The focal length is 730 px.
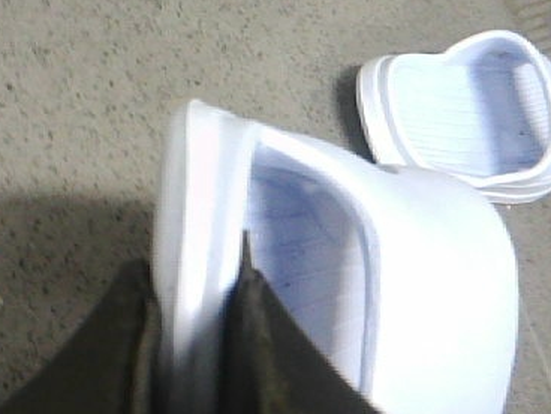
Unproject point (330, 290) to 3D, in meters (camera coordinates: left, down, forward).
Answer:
(-0.013, 0.019, 0.177)

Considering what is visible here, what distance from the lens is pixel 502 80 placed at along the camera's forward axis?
1.663 ft

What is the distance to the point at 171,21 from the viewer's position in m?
0.342

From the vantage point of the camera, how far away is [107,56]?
0.306 metres

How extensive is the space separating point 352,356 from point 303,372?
82 mm

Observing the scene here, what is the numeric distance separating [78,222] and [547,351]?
0.311 metres

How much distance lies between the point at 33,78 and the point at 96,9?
53 mm

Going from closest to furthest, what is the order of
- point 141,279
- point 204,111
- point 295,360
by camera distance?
point 295,360, point 141,279, point 204,111

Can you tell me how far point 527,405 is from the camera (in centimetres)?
42.5

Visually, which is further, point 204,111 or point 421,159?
point 421,159

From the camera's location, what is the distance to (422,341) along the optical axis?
0.558 feet

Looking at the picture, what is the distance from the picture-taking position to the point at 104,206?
0.278 m

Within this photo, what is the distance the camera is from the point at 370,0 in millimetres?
482

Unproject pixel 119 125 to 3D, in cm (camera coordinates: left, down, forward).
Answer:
(6.4, -3.4, 29.7)

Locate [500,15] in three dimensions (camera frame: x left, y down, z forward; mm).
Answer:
(-184, -158, 621)

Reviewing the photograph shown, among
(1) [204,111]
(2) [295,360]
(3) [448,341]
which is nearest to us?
(2) [295,360]

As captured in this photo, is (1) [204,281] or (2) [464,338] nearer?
(1) [204,281]

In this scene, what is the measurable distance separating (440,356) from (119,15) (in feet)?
0.711

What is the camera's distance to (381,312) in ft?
0.538

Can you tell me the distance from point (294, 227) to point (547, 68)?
35.3 cm

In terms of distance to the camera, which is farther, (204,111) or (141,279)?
(204,111)

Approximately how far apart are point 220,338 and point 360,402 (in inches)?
1.40

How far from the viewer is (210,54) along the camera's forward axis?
0.353m
